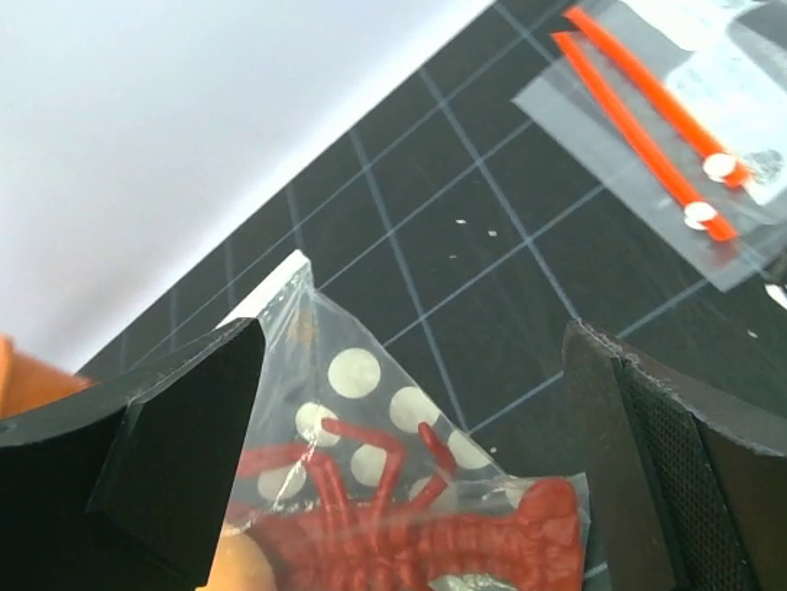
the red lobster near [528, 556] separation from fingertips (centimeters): 23
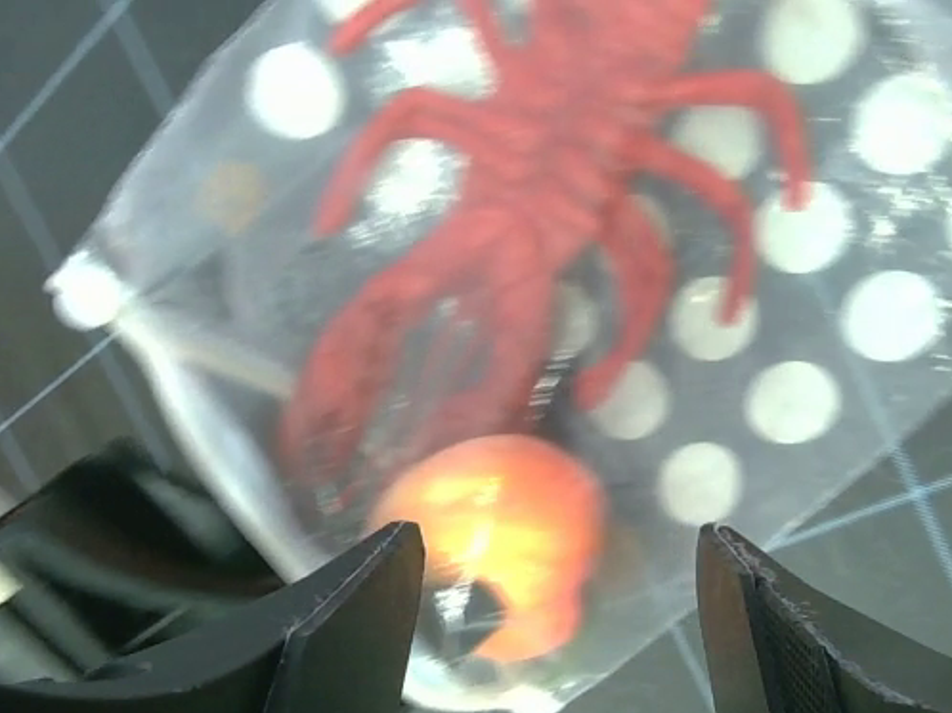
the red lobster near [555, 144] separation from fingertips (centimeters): 18
